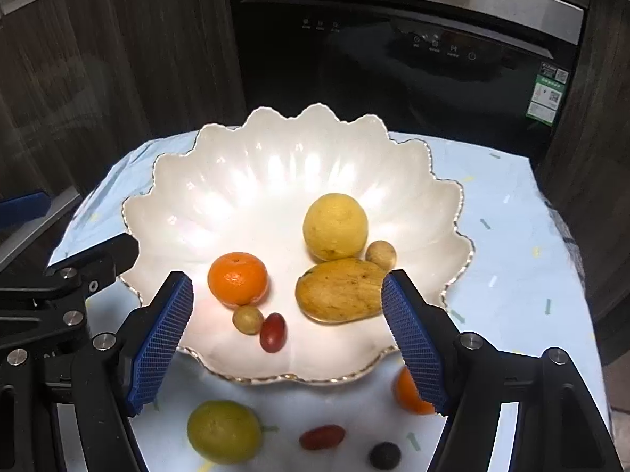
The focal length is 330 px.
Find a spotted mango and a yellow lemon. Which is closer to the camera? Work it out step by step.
Spotted mango: pixel (339, 289), depth ≈ 22.0 cm
Yellow lemon: pixel (335, 226), depth ≈ 24.5 cm
Comparison: 22.0 < 24.5
Closer to the camera: spotted mango
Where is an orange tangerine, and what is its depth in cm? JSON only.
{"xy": [237, 279], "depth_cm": 23.1}
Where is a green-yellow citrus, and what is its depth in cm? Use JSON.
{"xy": [223, 431], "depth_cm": 15.2}
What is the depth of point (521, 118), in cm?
36.8
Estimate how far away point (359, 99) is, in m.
0.535
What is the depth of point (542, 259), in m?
0.242
